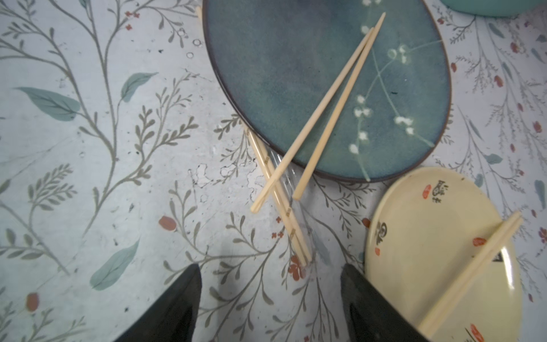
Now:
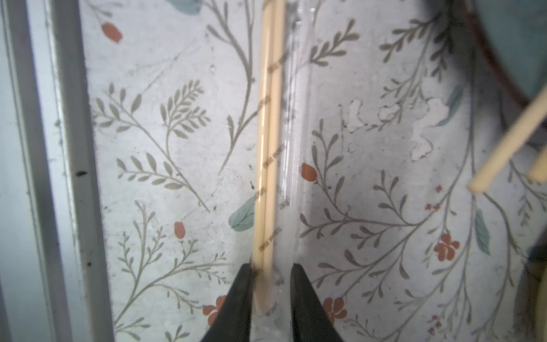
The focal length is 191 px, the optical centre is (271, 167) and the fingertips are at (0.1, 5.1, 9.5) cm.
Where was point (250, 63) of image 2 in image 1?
[114, 148]
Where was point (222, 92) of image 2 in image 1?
[90, 170]
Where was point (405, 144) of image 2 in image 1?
[245, 190]
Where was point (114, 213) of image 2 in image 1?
out of view
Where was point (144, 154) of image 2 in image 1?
[4, 230]
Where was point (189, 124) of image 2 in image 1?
[56, 198]
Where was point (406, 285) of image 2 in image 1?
[272, 311]
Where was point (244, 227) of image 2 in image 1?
[107, 285]
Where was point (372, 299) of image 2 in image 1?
[244, 334]
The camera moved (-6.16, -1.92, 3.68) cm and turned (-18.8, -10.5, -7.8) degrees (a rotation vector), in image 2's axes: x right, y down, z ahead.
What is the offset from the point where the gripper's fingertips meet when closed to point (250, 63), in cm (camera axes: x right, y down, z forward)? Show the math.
In image 1: (114, 148)
Lens distortion: small
Corrected for the turn = (114, 148) rotated by (18.8, 10.5, 7.8) degrees = (161, 68)
Shift in x = 161 - 250 = -89 px
Pixels from centre = 161 - 271 = -110 px
Depth = (focal length * move right - pixels from centre * move ahead) / shift = (191 * (-6.16) - (-110) * 3.68) / (-89) = (-1176.56 - (-404.8)) / (-89) = -771.76 / (-89) = 8.7 cm
Right of the camera ≈ -1.0 cm
Down from the camera ≈ -4.4 cm
Offset = (right, down, depth) - fingertips = (-1.0, -4.4, 8.7) - (0.1, 5.1, 9.5) = (-1.1, -9.5, -0.8) cm
Between the fingers? no
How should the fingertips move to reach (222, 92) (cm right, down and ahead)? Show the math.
In image 1: (90, 170)
Lens distortion: small
Corrected for the turn = (90, 170) rotated by (18.8, 10.5, 7.8) degrees = (143, 88)
Shift in x = 143 - 222 = -79 px
Pixels from centre = 143 - 271 = -128 px
Depth = (focal length * move right - pixels from centre * move ahead) / shift = (191 * (-6.16) - (-128) * 3.68) / (-79) = (-1176.56 - (-471.04)) / (-79) = -705.52 / (-79) = 8.9 cm
Right of the camera ≈ -2.3 cm
Down from the camera ≈ -3.3 cm
Offset = (right, down, depth) - fingertips = (-2.3, -3.3, 8.9) - (0.1, 5.1, 9.5) = (-2.4, -8.4, -0.6) cm
Between the fingers? no
